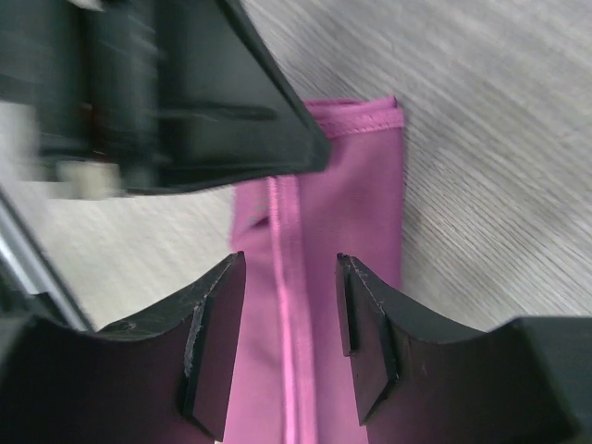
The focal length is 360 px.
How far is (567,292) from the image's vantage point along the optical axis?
15.2 cm

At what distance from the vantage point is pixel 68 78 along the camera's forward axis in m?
0.078

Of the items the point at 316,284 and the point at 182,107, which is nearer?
the point at 182,107

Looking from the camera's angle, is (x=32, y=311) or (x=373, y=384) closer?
(x=373, y=384)

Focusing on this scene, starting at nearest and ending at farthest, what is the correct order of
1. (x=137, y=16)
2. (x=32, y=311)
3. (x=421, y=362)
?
(x=421, y=362), (x=137, y=16), (x=32, y=311)

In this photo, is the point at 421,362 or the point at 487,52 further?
the point at 487,52

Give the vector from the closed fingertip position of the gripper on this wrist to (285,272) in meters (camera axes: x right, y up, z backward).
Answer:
(-0.003, -0.008, -0.037)

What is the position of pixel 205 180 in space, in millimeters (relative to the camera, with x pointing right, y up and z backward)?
(-30, 13, -117)

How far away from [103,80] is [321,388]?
0.552 ft

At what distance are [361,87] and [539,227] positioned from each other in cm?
10.5

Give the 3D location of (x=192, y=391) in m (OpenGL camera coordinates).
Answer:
(-0.023, -0.038, -0.079)

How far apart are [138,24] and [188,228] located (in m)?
0.163

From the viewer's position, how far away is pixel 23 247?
316 mm

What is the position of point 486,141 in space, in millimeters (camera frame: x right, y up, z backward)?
(85, 36, -161)

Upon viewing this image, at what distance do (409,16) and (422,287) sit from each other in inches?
5.13

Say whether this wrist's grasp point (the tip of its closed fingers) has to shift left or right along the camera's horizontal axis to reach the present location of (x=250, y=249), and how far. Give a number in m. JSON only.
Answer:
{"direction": "left", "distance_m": 0.024}

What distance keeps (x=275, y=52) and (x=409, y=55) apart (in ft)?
0.241

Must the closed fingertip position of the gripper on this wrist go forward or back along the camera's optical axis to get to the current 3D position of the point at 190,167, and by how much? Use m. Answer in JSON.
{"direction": "back", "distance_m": 0.030}

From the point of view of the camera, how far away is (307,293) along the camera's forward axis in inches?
7.34

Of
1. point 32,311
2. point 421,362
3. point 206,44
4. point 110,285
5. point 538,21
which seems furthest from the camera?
point 32,311

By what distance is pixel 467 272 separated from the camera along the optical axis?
0.552 ft

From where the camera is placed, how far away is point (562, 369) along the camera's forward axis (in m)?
0.032

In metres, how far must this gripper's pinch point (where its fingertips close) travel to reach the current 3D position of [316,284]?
0.042

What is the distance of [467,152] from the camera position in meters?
0.165

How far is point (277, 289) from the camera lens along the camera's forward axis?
7.62 inches

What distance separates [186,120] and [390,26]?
4.68 inches

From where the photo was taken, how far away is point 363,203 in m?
0.175
